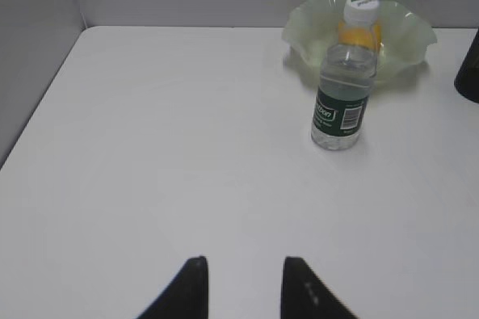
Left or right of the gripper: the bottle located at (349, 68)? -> Right.
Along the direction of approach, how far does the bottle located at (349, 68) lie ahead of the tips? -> 32.3 cm.
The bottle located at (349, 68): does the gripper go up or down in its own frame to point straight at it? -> Up.
